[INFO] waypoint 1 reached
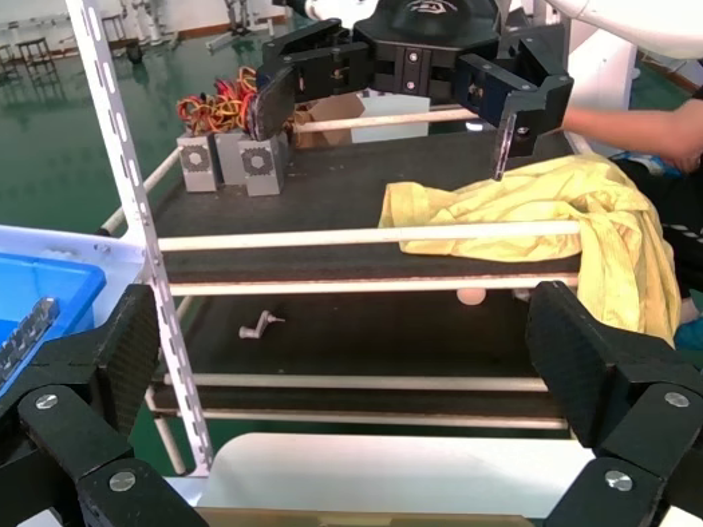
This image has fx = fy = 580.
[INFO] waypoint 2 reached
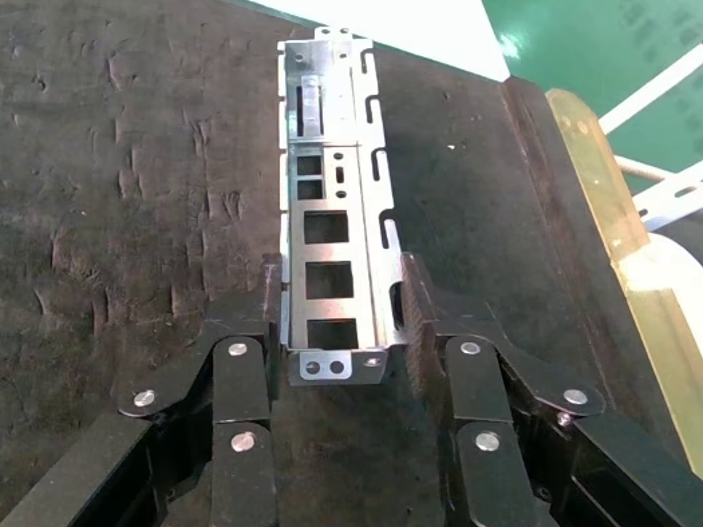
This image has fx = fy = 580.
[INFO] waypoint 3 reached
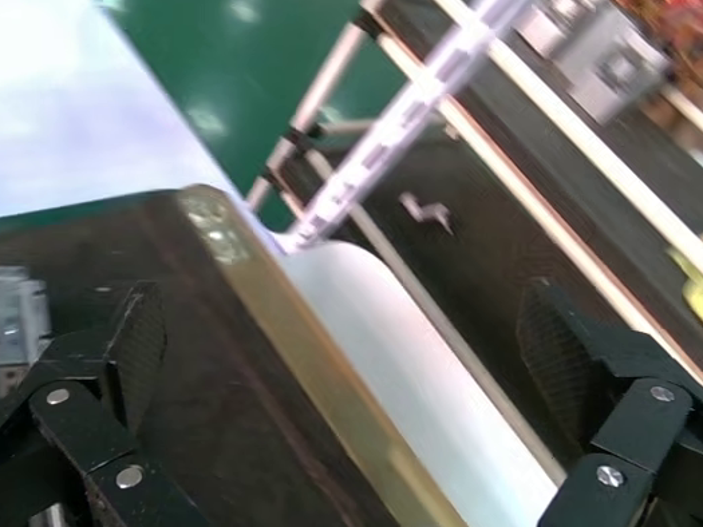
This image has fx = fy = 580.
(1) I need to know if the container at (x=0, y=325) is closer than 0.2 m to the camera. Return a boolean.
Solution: false
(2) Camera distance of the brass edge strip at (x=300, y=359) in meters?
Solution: ~0.35 m
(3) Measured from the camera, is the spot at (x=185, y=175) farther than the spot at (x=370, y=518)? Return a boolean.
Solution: true
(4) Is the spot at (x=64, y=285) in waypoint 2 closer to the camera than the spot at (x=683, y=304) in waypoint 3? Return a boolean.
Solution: true
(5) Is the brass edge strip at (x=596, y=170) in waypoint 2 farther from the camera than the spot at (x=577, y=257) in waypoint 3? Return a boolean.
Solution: false
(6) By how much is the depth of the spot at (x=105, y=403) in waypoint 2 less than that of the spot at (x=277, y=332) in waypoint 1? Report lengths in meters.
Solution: 1.46 m
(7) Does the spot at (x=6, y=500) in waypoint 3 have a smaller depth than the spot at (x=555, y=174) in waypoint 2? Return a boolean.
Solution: true
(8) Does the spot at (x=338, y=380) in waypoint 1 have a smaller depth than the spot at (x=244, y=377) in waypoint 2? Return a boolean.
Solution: false
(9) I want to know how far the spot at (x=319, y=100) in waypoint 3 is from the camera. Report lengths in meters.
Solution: ~1.17 m
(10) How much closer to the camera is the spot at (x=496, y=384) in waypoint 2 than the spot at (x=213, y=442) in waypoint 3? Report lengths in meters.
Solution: 0.18 m
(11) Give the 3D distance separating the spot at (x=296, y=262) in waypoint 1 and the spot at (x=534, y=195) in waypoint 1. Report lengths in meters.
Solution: ~0.48 m
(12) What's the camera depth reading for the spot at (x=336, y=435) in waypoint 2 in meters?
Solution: ~0.17 m
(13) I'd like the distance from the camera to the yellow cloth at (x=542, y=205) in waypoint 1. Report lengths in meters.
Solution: ~1.12 m
